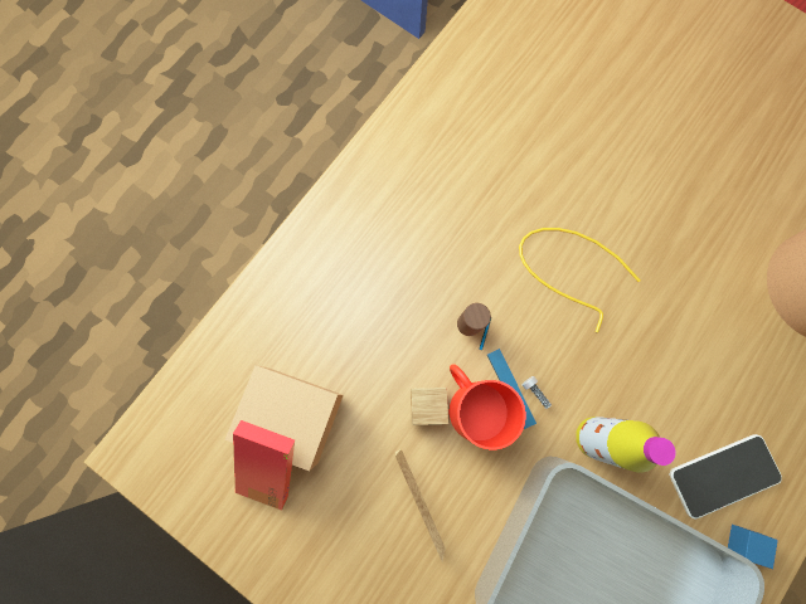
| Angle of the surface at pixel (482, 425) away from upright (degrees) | 90° |
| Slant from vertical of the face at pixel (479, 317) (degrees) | 90° |
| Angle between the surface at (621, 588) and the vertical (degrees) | 90° |
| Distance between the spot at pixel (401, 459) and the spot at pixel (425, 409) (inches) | 3.2 inches |
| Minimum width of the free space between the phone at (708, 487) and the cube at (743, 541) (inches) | 1.0 inches |
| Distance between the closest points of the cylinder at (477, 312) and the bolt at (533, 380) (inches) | 3.9 inches |
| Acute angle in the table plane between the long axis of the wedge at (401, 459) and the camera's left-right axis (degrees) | 65° |
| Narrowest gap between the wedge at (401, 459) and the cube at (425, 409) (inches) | 1.5 inches |
